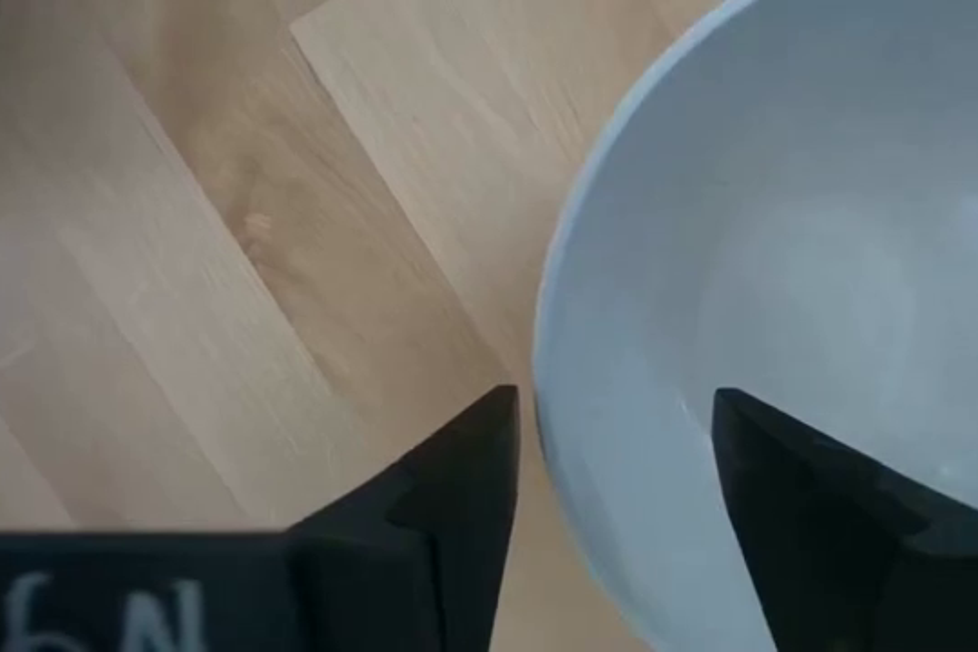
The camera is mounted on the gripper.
Please report the up or down distance, in the wrist camera image, between the gripper's pointing line and the white round smooth bowl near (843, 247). Reply in plain English.
Answer: 2.0 centimetres up in the wrist view.
Work out how far left or right the white round smooth bowl is from the claw. Reply in plain English.
Answer: Best guess: 6.7 centimetres right.
If the gripper moves 3 centimetres in the direction it points, is it still short of the white round smooth bowl, or not?
Answer: Yes.
